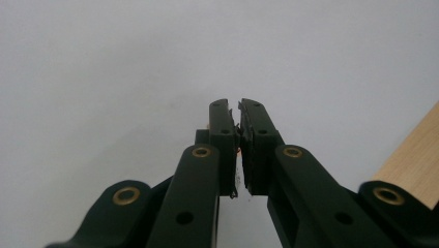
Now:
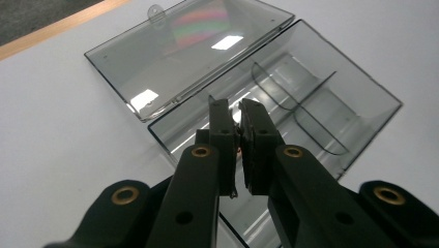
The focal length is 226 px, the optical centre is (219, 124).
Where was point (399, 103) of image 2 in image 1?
out of view
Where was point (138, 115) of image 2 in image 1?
out of view
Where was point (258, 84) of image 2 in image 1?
out of view
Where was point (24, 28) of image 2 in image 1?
out of view
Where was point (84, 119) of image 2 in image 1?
out of view
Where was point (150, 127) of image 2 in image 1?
out of view
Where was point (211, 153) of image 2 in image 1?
on the gripper
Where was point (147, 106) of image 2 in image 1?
out of view
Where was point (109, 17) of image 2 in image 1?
out of view
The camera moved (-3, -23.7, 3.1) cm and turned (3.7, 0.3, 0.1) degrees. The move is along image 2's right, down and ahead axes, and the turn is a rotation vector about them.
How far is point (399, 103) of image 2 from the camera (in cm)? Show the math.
Same point in image 1: out of view, so can't triangulate
Depth ≈ 19.6 cm
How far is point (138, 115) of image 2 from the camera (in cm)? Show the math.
Same point in image 1: out of view, so can't triangulate
Depth ≈ 21.3 cm
